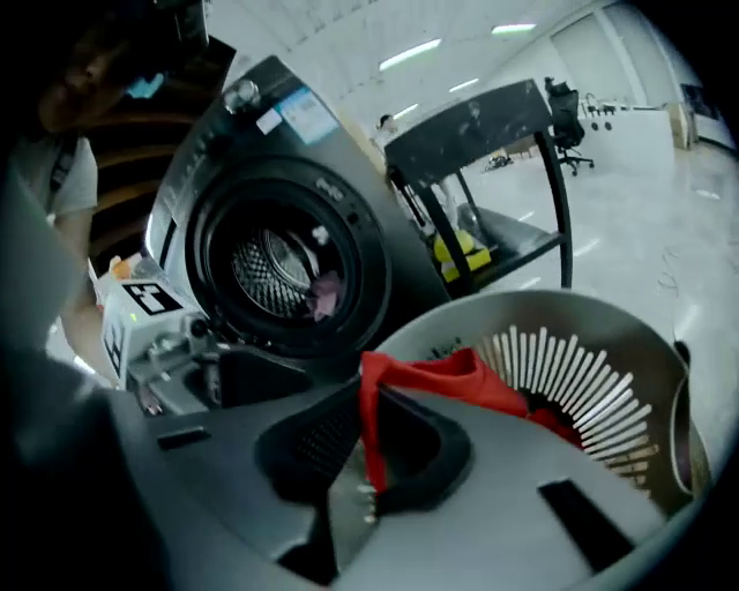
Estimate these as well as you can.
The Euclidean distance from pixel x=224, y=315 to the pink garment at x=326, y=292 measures 28.9 centimeters.
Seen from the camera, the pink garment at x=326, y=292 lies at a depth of 50.8 centimeters.
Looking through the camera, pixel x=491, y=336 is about 22.0 centimeters away.
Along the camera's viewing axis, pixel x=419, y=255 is 34.3 centimeters out.
